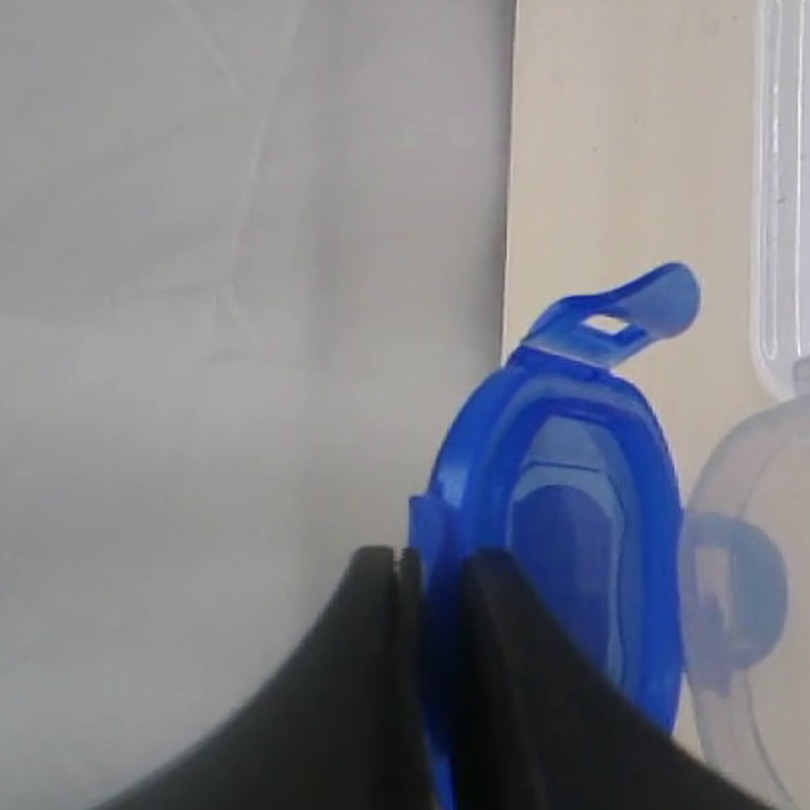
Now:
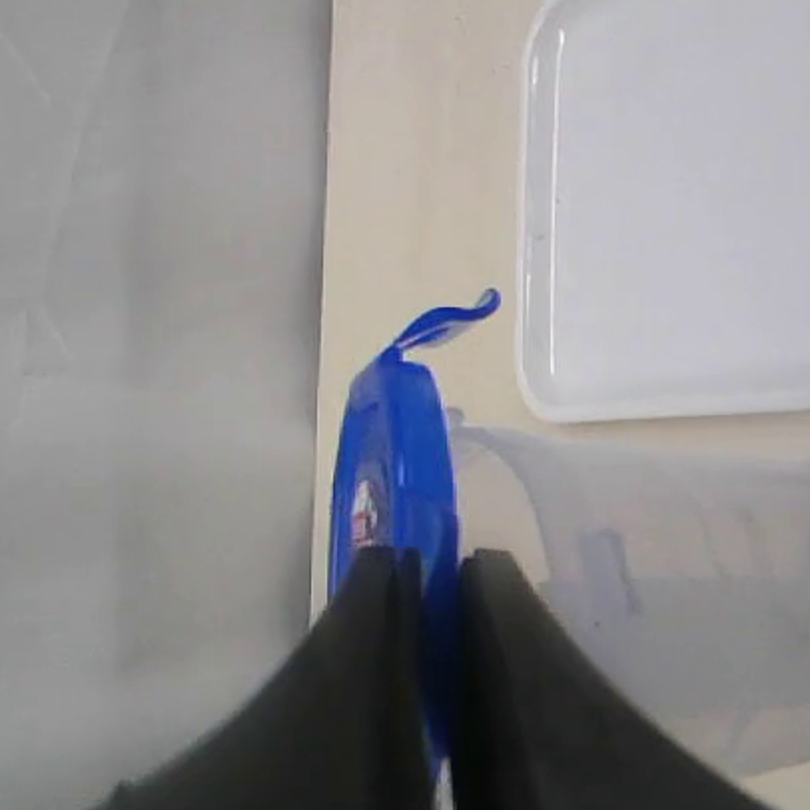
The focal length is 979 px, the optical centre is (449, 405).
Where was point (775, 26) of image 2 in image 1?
out of view
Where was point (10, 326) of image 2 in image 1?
[199, 312]
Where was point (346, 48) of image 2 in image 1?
[533, 20]
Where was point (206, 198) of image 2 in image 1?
[388, 181]
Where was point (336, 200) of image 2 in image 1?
[520, 181]
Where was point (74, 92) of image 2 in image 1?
[262, 75]
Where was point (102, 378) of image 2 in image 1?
[286, 366]
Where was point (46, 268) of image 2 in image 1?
[234, 254]
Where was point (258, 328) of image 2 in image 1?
[439, 315]
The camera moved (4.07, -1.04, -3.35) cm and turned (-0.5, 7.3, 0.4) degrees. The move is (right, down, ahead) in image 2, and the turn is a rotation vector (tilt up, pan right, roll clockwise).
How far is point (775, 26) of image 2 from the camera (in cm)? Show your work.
Match in image 1: out of view, so can't triangulate
Estimated depth ≈ 33.7 cm
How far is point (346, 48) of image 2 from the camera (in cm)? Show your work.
Match in image 1: (533, 20)
Lens distortion: small
Corrected for the turn = (533, 20) rotated by (0.5, -7.3, -0.4) degrees = (405, 11)
Shift in x = 405 - 346 = 59 px
Pixels from centre = 405 - 449 = -44 px
Depth = (focal length * move right - pixels from centre * move ahead) / shift = (979 * 4.07 - (-44) * (-3.35)) / 59 = (3984.53 - 147.4) / 59 = 3837.13 / 59 = 65.0 cm
